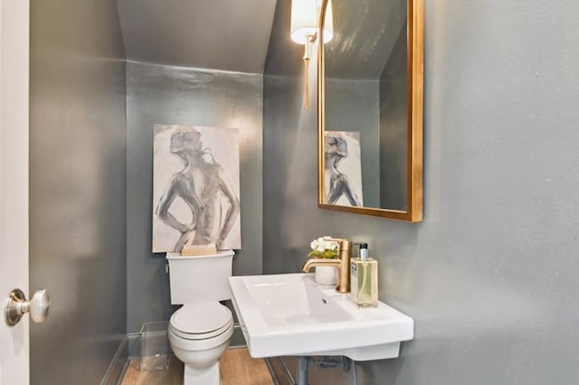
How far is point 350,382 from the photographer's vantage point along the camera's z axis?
3.97ft

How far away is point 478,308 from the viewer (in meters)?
0.69

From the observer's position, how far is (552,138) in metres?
0.55

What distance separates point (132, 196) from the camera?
257 cm

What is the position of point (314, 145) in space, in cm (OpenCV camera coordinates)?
(13, -24, 169)

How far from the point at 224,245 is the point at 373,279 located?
71.5 inches

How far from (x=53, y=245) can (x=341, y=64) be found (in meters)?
1.33

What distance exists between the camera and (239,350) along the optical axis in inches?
105

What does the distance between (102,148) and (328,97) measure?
133 cm

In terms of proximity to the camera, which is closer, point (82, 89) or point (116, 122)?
point (82, 89)

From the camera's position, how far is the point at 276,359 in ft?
7.15

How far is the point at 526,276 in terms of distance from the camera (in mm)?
589

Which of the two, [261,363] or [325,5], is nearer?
[325,5]

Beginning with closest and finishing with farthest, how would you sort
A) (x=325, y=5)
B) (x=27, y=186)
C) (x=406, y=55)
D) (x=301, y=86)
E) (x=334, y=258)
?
1. (x=27, y=186)
2. (x=406, y=55)
3. (x=334, y=258)
4. (x=325, y=5)
5. (x=301, y=86)

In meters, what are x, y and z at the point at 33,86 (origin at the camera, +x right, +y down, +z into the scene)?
(-0.82, -0.34, 1.04)

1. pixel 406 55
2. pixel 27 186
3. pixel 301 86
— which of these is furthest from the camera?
pixel 301 86

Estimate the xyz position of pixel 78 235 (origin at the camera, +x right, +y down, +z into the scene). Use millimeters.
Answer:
(-936, 189, 1441)

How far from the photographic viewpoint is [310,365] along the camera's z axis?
1.52 m

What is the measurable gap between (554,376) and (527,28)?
61cm

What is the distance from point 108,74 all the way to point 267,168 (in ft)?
4.20

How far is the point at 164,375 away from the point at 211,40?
8.26ft

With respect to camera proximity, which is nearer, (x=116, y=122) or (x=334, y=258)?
(x=334, y=258)

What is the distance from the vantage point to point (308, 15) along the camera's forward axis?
1.58 meters
